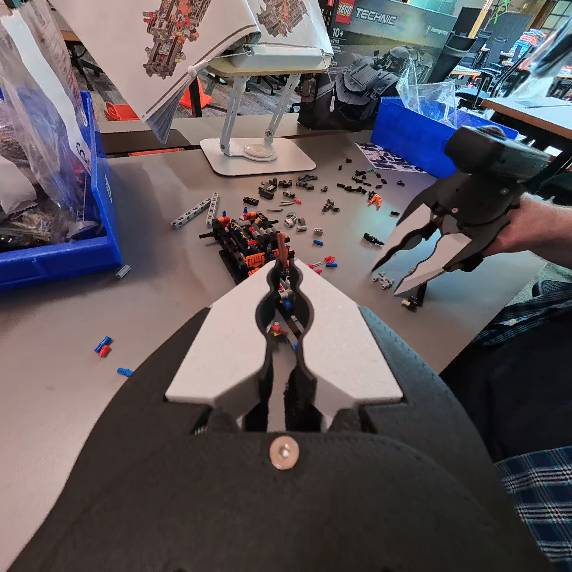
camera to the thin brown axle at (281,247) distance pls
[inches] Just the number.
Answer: 5.8
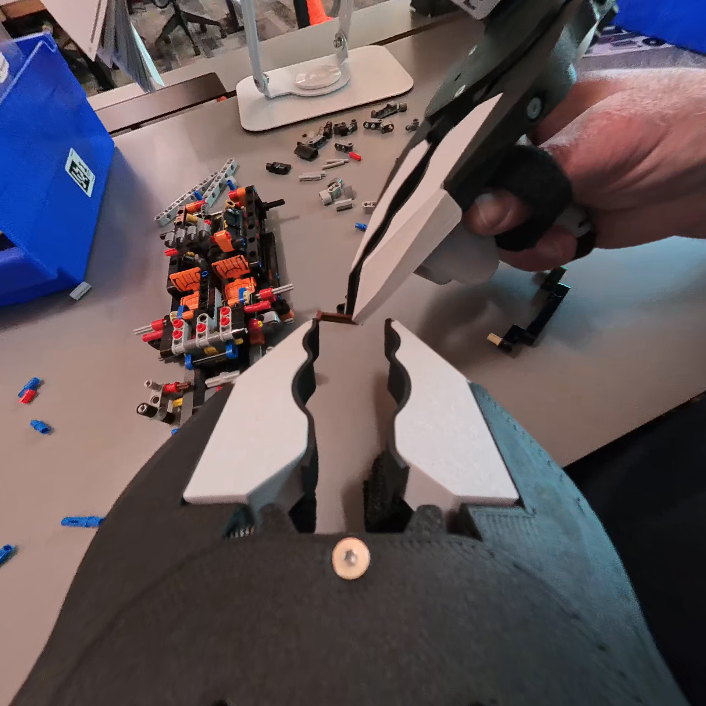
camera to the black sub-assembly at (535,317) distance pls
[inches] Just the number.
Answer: 8.0
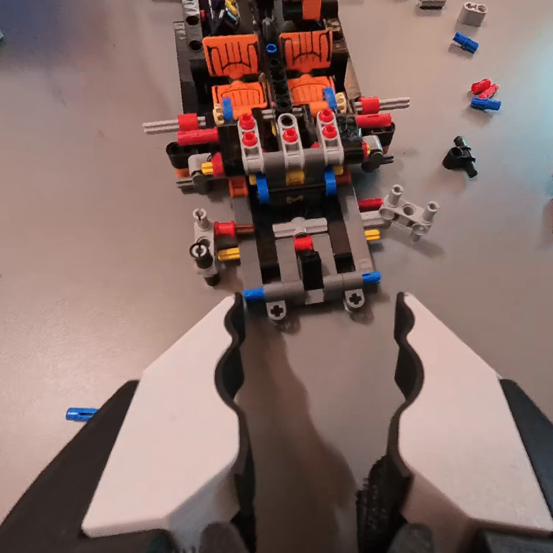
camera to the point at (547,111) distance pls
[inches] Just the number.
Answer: 8.6
